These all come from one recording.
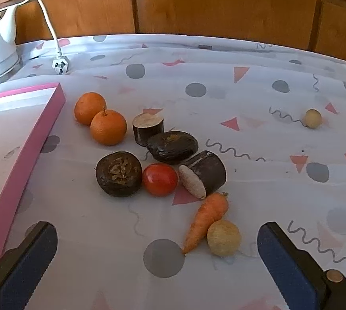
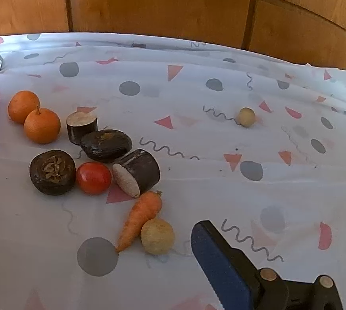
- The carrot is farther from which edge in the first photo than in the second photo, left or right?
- left
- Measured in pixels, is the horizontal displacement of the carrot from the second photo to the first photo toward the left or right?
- right
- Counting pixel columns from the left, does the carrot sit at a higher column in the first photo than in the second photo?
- yes
